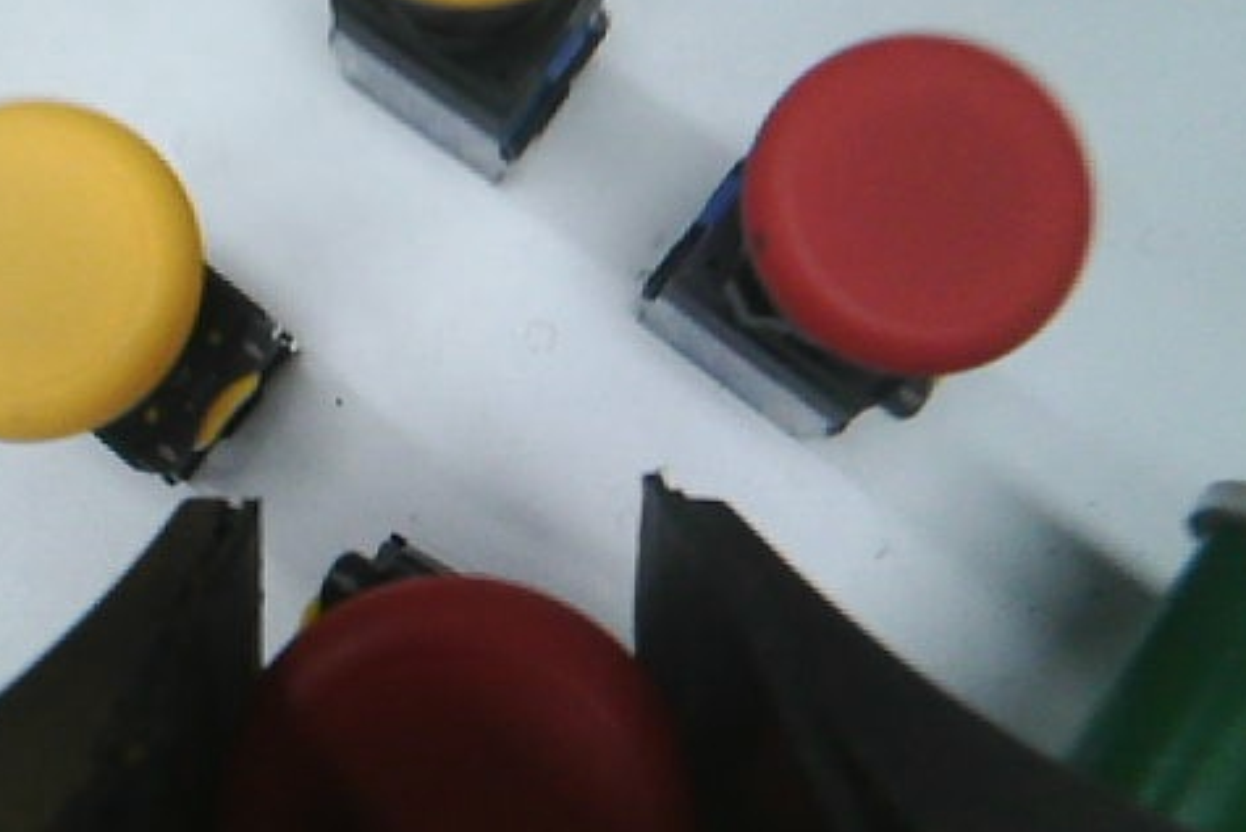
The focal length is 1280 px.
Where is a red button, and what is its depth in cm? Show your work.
Location: (919, 179)
Endpoints: (743, 206), (1089, 206)
Apparent size = 1089 - 743 = 346 px
Real size ≈ 3.8 cm
Distance from the camera = focal length · real size / apparent size = 1280 · 3.8 / 346 = 14.1 cm
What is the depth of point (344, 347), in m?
0.22
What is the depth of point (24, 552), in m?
0.21
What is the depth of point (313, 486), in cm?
21.3
